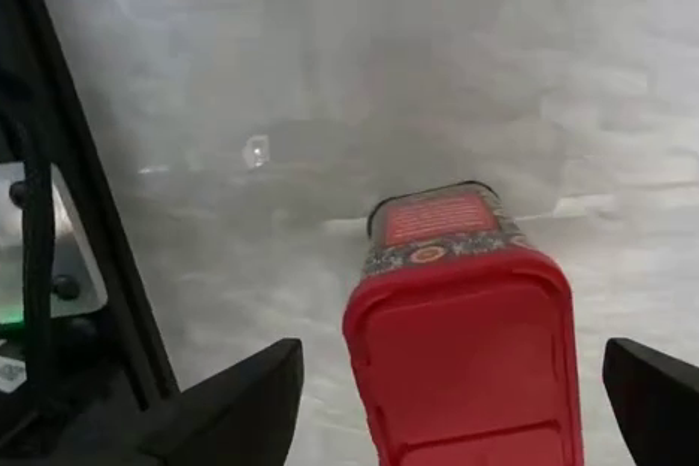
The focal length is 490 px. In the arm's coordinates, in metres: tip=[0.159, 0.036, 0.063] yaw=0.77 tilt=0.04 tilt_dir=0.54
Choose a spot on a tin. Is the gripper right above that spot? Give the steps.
Tin: at (463, 363)
Where the gripper would land: (456, 357)
Gap right in the image ≈ 0.001 m
Gap up in the image ≈ 0.001 m
Image right, in the arm's axes = (cos(yaw), sin(yaw)) = (cos(0.77), sin(0.77)) = (0.718, 0.696)
Image up, in the arm's axes = (-sin(yaw), cos(yaw)) = (-0.696, 0.718)
Move = gap right × image right + gap up × image up = 0.001 × (0.718, 0.696) + 0.001 × (-0.696, 0.718) = (0.000, 0.001) m
New position = tip + move = (0.159, 0.036) + (0.000, 0.001) = (0.159, 0.037) m
Distance to move = √(0.000² + 0.001²) = 0.001 m
Lined up (within 0.02 m)? 0.001 < 0.02, so yes
